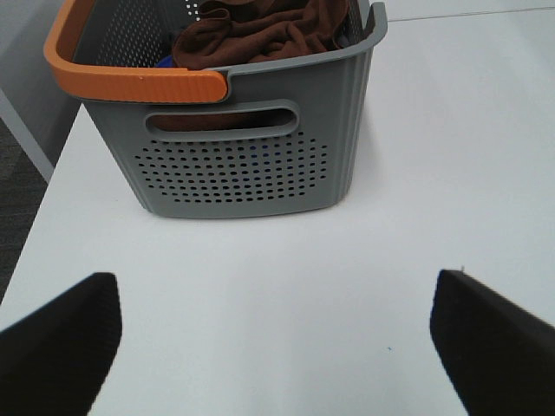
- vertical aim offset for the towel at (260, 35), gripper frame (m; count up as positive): 0.064
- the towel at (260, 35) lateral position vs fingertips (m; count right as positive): -0.011
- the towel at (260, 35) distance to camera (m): 0.451
